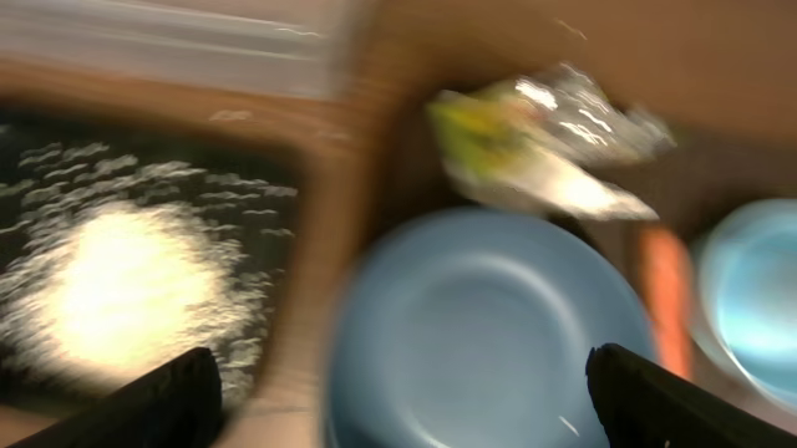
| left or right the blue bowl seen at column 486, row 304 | Right. |
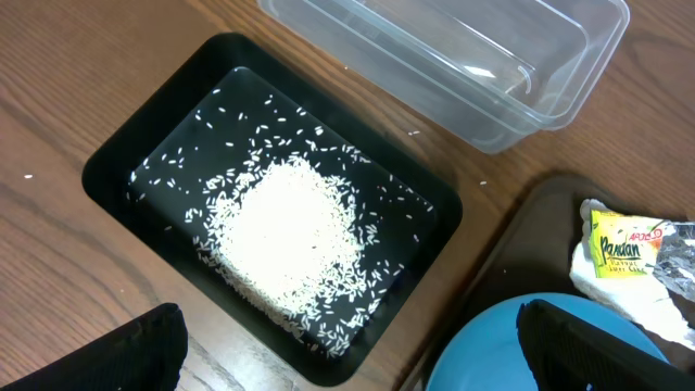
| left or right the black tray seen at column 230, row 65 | Left. |
